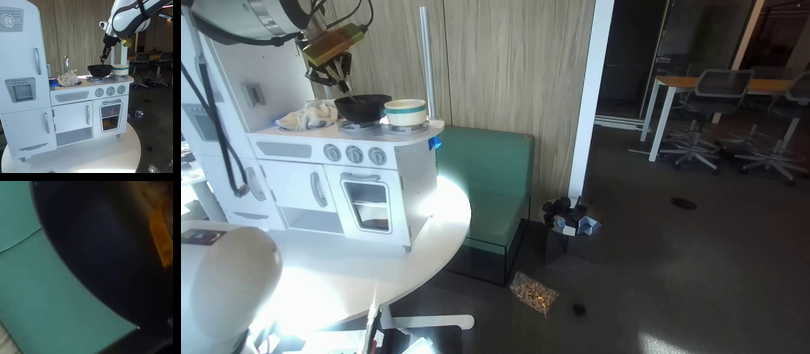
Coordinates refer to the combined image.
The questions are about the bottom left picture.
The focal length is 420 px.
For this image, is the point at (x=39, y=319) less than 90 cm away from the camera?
no

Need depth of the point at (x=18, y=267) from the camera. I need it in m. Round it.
1.50

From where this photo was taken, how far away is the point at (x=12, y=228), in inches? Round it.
57

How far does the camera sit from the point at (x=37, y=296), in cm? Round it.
155

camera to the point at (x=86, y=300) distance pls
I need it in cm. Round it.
164

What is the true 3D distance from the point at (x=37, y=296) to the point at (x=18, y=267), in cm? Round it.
13

